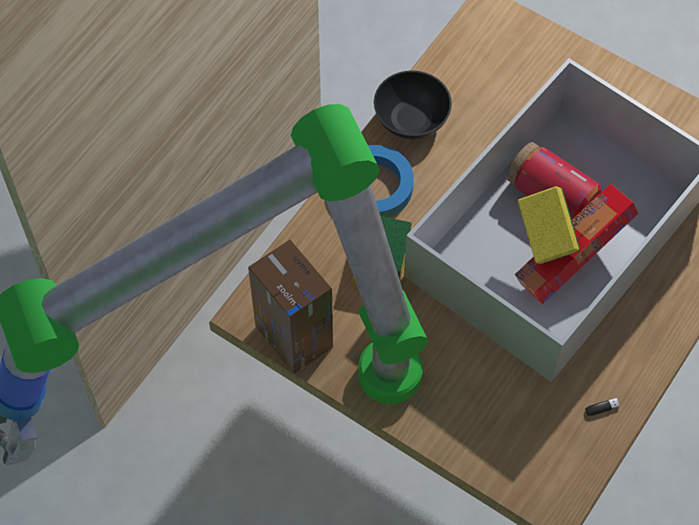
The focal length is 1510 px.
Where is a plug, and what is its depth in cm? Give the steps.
Position in the image: (602, 407)
Endpoints: (586, 411), (618, 402)
Size in the image = sqrt((618 - 586)^2 + (411 - 402)^2) = 33 px
Real size: about 4.6 cm
Distance = focal length * real size / size in the image = 1510 * 4.6 / 33 = 210.5 cm
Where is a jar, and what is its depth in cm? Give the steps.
Position in the image: (550, 173)
Endpoints: (514, 158), (586, 205)
Size in the image = sqrt((586 - 514)^2 + (205 - 158)^2) = 86 px
Real size: about 12.5 cm
Distance = focal length * real size / size in the image = 1510 * 12.5 / 86 = 219.5 cm
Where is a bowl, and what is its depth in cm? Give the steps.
Position in the image: (412, 104)
Endpoints: (386, 78), (438, 129)
Size in the image = sqrt((438 - 386)^2 + (129 - 78)^2) = 73 px
Real size: about 11.0 cm
Distance = focal length * real size / size in the image = 1510 * 11.0 / 73 = 227.5 cm
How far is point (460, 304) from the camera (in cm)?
210.5
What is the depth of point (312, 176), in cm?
150.5
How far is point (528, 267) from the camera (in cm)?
211.6
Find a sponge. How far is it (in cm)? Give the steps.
Position in the image: (548, 225)
Endpoints: (539, 193), (558, 258)
Size in the image = sqrt((558 - 539)^2 + (258 - 193)^2) = 68 px
Real size: about 9.5 cm
Distance = focal length * real size / size in the image = 1510 * 9.5 / 68 = 211.0 cm
